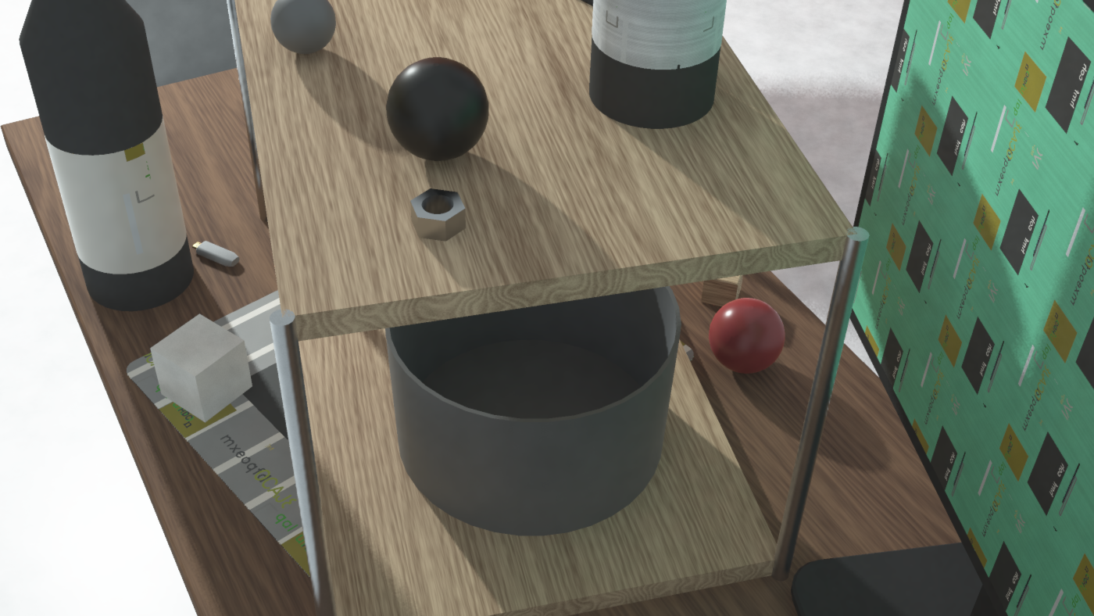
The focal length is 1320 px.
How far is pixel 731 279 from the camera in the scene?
1.082m

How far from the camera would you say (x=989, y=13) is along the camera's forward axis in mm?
703

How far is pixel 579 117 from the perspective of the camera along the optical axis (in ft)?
2.547

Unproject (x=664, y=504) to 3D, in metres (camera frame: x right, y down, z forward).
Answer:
(0.082, 0.137, 0.916)

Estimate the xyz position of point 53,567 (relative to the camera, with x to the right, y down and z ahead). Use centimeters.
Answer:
(-62.7, 33.0, 167.2)

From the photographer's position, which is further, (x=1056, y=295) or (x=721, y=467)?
(x=721, y=467)

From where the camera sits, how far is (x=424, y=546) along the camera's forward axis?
2.900ft

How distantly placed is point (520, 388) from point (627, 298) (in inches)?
4.22

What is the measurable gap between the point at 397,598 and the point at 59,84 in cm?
43.5

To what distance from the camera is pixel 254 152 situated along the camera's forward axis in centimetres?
112.1

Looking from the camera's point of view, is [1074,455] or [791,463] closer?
[1074,455]

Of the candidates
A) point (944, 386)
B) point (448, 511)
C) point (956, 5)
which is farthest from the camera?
point (448, 511)

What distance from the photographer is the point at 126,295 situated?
1.067 metres

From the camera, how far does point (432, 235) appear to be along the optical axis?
0.685 m

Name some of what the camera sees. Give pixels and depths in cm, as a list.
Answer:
- cube [201,367]: 96.0 cm
- plug [216,253]: 112.2 cm

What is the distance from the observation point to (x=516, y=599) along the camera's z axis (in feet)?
2.799

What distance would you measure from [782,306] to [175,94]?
647mm

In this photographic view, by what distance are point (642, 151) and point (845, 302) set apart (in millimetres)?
142
